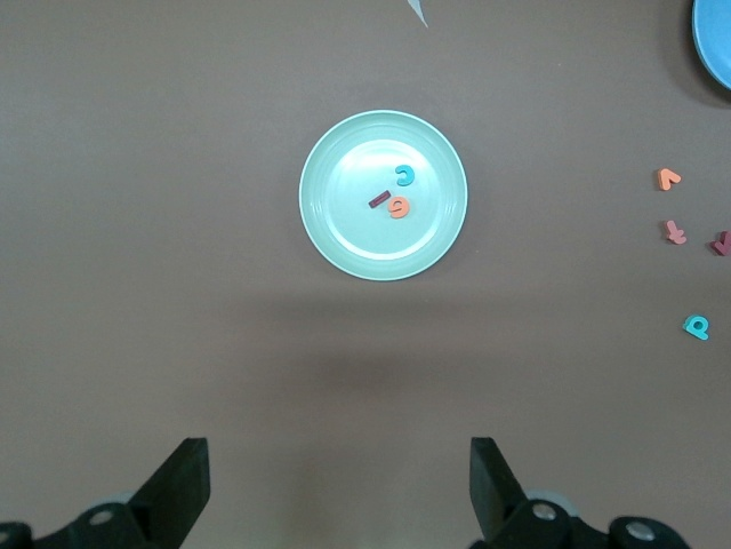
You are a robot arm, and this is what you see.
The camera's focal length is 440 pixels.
the green plate @ (344, 235) along-axis offset from fingertips: 38.9 cm
